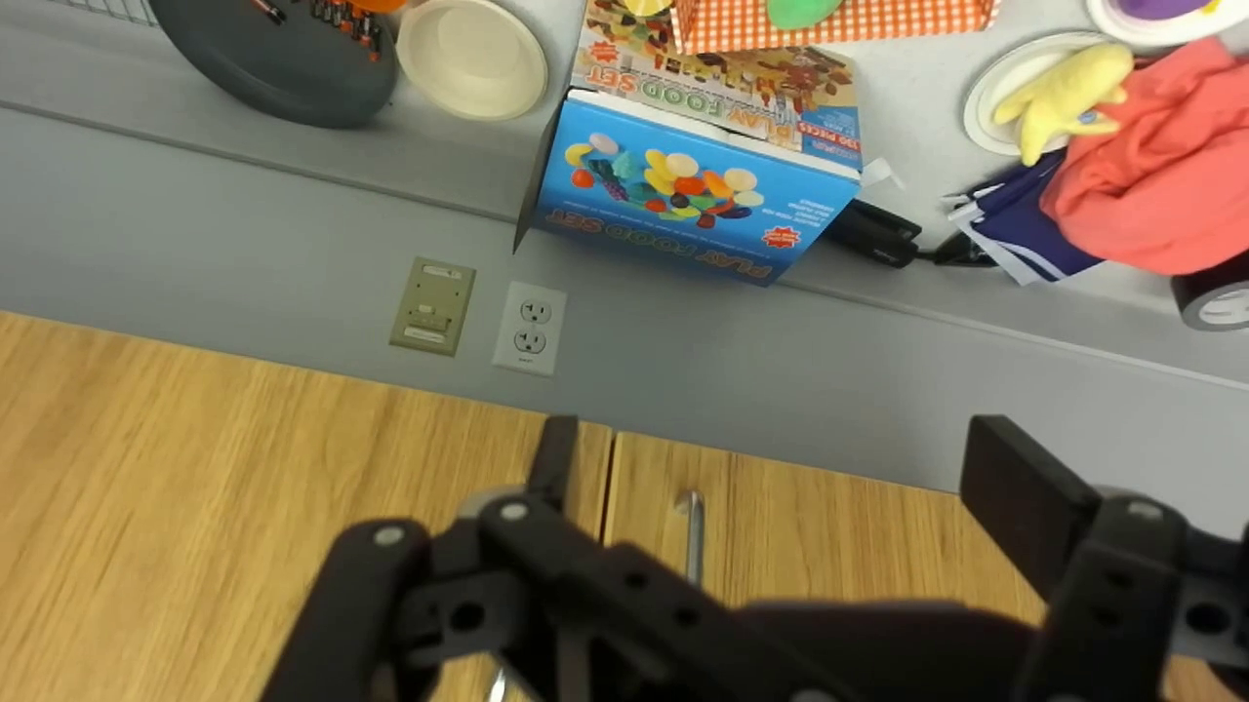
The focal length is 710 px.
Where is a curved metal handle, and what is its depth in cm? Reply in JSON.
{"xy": [691, 505], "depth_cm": 37.7}
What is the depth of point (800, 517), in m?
0.389
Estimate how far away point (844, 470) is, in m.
0.821
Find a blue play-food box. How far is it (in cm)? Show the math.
Location: (674, 188)
Edges: (547, 129), (858, 181)
Apparent size = √((858 - 547)² + (181 - 129)²) = 315 px
Real size ≈ 28.3 cm
Depth = focal length × real size / apparent size = 710 × 28.3 / 315 = 63.8 cm
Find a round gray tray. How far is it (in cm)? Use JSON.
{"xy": [293, 66], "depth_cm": 80.3}
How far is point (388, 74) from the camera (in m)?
0.797
